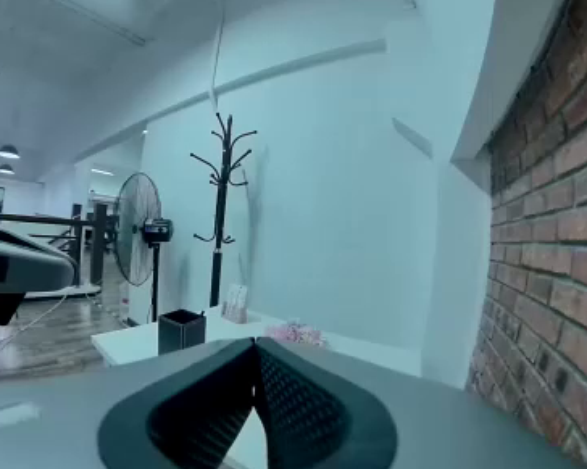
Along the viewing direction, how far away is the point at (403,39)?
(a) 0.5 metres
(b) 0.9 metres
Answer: (b)
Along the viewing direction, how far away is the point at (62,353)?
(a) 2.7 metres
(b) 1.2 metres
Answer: (b)
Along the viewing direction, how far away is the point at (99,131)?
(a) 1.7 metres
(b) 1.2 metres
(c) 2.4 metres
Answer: (c)
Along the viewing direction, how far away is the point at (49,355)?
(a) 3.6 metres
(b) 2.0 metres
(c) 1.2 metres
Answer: (c)
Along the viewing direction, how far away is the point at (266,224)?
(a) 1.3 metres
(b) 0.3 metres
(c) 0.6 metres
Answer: (a)
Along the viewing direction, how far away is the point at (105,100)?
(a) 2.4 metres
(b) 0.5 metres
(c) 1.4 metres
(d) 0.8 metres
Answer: (a)
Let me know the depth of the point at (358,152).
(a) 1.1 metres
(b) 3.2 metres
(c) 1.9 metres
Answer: (a)
